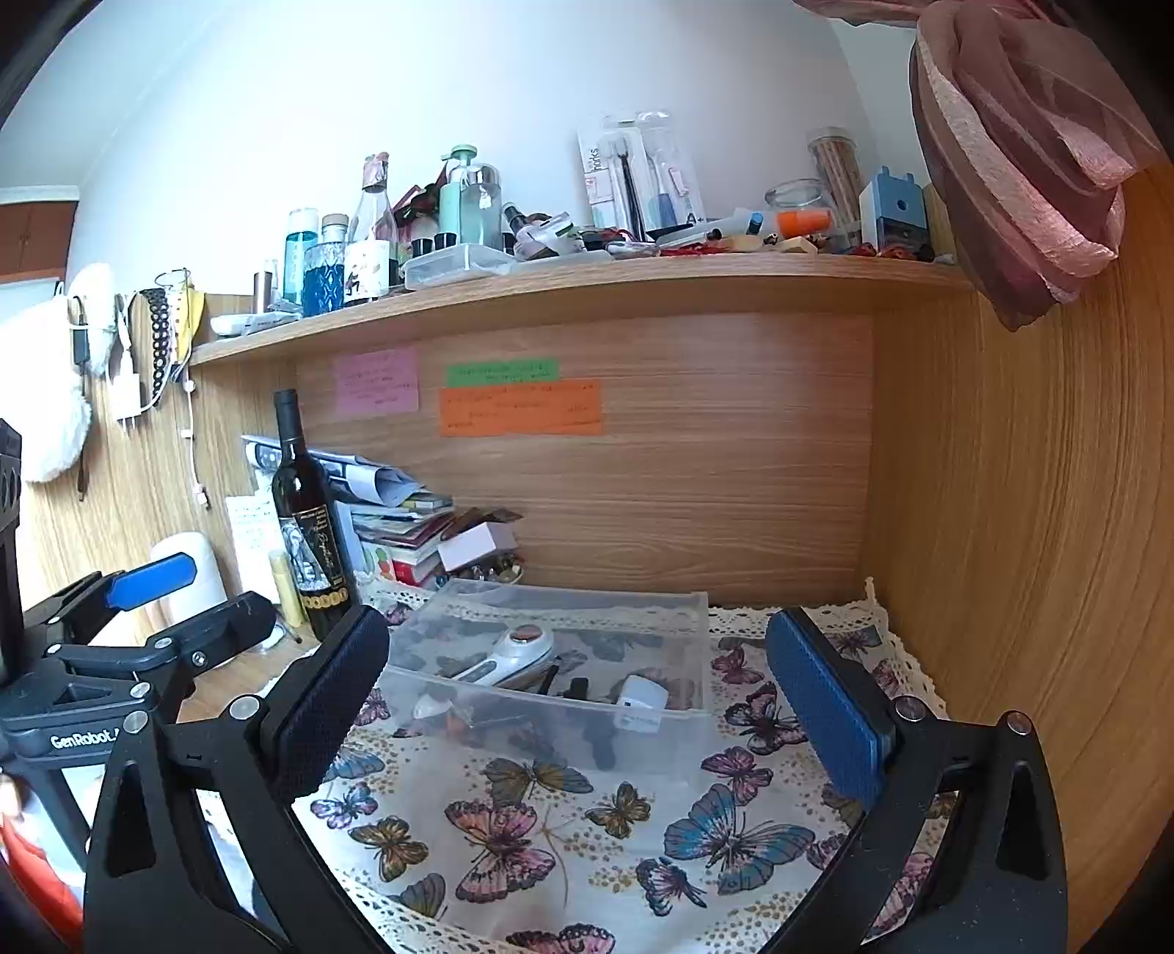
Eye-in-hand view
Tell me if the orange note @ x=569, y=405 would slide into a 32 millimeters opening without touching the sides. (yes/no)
no

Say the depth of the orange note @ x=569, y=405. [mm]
About 511 millimeters from the camera.

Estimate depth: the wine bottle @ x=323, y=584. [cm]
The camera is 43.4 centimeters from the wine bottle @ x=323, y=584.

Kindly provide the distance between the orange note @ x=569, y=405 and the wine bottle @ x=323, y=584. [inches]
I get 13.5 inches.

